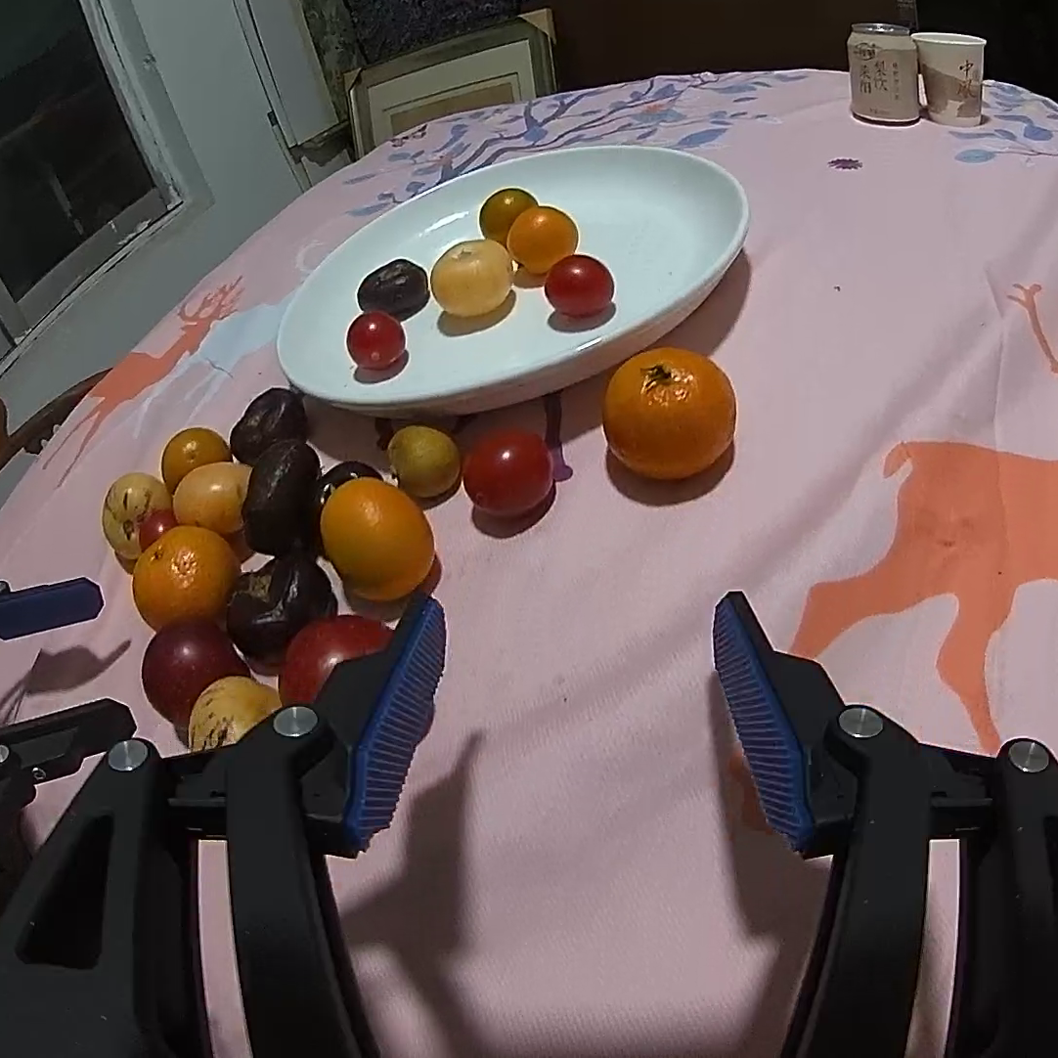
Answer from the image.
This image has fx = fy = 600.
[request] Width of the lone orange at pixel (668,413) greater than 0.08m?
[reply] no
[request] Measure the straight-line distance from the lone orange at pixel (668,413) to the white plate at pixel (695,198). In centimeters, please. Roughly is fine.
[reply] The distance is about 19cm.
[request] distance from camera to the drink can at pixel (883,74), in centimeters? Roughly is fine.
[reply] Approximately 40cm.
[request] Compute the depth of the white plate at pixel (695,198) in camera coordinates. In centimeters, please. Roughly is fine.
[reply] Maybe 31cm.
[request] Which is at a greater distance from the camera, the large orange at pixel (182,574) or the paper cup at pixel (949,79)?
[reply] The paper cup is the more distant one.
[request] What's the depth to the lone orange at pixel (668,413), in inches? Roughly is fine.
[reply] Roughly 7in.
